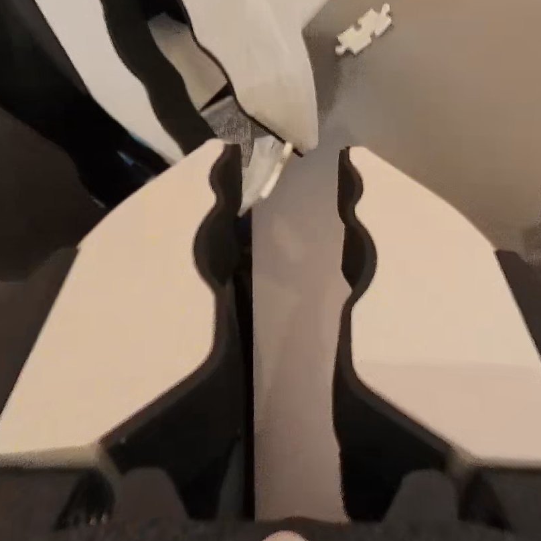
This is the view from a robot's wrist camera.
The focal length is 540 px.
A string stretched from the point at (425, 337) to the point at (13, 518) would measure 5.4 cm.
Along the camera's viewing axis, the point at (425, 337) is 7.9 cm out.
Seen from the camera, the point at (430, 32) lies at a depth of 29.0 cm.
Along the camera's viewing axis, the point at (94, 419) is 7.0 cm out.
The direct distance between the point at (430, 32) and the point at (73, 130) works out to 23.6 cm.
